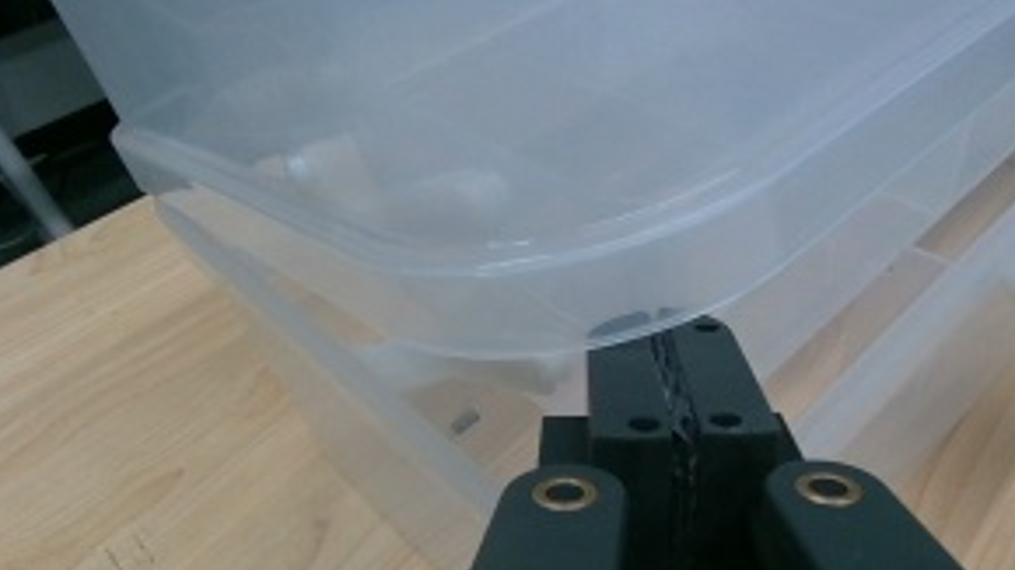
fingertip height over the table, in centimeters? 12 centimeters
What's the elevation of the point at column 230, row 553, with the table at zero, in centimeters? 0 centimeters
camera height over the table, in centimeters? 20 centimeters
